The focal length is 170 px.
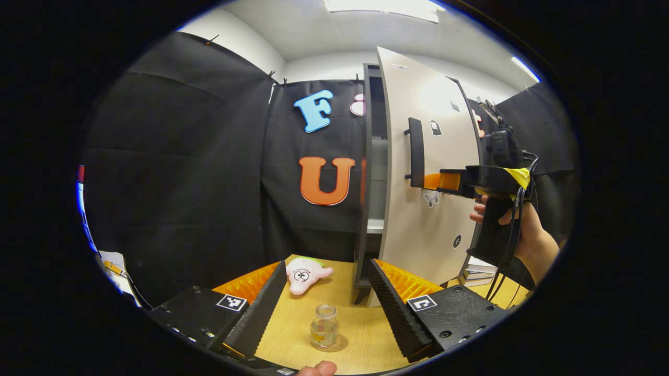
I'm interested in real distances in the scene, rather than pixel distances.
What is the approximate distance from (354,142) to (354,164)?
15.1 centimetres

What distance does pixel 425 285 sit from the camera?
84 millimetres

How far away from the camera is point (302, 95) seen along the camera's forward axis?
0.952m

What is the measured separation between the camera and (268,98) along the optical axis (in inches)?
34.78

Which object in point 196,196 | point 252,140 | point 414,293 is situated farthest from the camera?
point 252,140

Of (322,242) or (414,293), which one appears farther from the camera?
(322,242)

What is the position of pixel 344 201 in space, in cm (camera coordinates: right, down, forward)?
(5.9, 7.6, 86.0)

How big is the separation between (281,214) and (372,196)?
666 mm

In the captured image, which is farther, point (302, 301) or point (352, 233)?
point (352, 233)

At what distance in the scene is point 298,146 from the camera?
0.936 metres

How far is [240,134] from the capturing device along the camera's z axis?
30.11 inches

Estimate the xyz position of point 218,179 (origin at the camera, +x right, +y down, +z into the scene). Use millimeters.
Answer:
(-569, -54, 691)

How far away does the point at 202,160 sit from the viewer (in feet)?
2.006

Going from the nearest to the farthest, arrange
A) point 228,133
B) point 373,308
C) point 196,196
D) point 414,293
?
point 414,293, point 373,308, point 196,196, point 228,133

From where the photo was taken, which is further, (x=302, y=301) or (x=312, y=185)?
(x=312, y=185)

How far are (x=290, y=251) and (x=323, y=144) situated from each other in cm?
77.8

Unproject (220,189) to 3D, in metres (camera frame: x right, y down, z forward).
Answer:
(-0.560, 0.002, 0.704)

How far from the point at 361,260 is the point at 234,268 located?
778mm

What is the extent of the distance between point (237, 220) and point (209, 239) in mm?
205

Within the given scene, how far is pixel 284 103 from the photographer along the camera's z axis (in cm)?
95.3

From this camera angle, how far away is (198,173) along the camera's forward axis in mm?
601

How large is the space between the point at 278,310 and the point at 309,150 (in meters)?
0.886

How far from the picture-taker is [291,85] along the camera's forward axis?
963 mm
